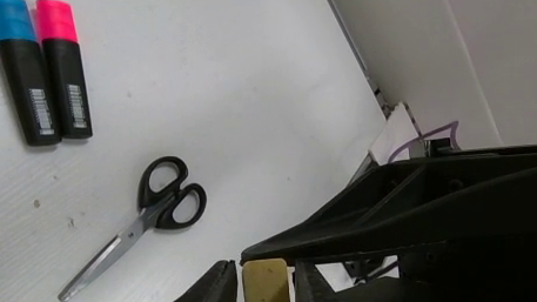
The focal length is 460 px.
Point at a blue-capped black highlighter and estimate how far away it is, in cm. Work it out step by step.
Location: (19, 51)
Opposite edges: (5, 75), (43, 63)
Apparent span = √((43 − 5)² + (75 − 63)²) = 40 px
Real span ≈ 2.6 cm
Distance = focal length × real span ÷ apparent span = 460 × 2.6 ÷ 40 = 29.9 cm
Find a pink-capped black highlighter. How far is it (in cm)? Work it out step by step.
Location: (56, 25)
Opposite edges: (48, 71), (81, 64)
Apparent span = √((81 − 48)² + (71 − 64)²) = 34 px
Real span ≈ 2.5 cm
Distance = focal length × real span ÷ apparent span = 460 × 2.5 ÷ 34 = 33.8 cm
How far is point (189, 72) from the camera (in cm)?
45.3
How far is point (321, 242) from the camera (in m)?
0.147
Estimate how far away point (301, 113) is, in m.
0.588
